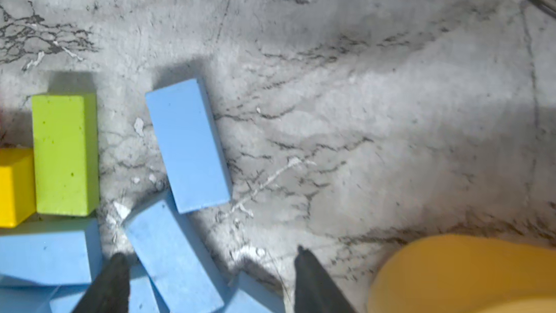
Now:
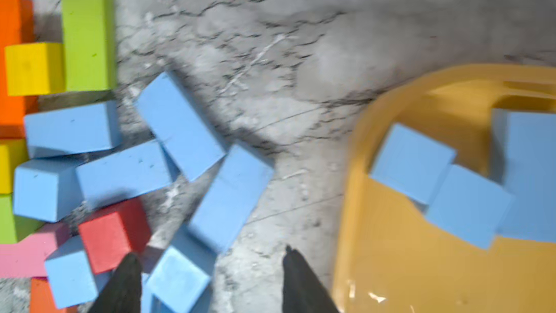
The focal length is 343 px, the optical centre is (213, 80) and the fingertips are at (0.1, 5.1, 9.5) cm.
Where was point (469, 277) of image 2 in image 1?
out of view
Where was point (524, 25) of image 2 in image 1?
out of view
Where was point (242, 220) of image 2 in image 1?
out of view
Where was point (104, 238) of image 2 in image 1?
out of view
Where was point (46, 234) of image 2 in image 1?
out of view
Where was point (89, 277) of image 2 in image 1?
out of view
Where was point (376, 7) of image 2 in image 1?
[407, 136]
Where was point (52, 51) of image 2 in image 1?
[19, 173]
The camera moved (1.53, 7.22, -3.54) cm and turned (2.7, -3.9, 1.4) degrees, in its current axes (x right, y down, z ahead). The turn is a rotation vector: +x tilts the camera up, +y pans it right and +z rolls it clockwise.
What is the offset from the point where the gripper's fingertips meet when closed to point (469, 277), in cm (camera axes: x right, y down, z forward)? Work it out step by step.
Same point in image 1: out of view, so can't triangulate
Estimated depth ≈ 19.1 cm
Right of the camera ≈ 14.3 cm
Down from the camera ≈ 10.3 cm
Offset = (right, down, depth) - fingertips = (14.3, 10.3, 19.1) - (0.1, 5.1, 9.5) = (14.2, 5.2, 9.6) cm
Would the fingertips close on that exact spot? no
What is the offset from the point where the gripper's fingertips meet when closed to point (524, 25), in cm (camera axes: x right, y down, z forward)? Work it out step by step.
Same point in image 1: out of view, so can't triangulate
Estimated depth ≈ 18.6 cm
Right of the camera ≈ 16.9 cm
Down from the camera ≈ -2.8 cm
Offset = (right, down, depth) - fingertips = (16.9, -2.8, 18.6) - (0.1, 5.1, 9.5) = (16.8, -7.9, 9.1) cm
Would the fingertips close on that exact spot? no
